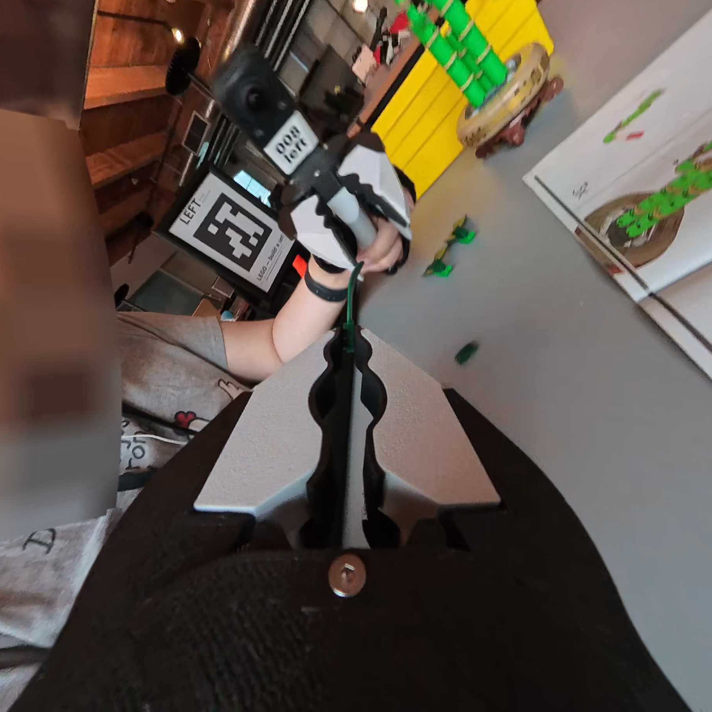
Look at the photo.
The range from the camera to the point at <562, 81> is 12.5 in.
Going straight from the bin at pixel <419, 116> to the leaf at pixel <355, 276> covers 15.0 in.
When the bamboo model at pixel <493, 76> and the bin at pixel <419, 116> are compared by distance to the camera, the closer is the bamboo model.
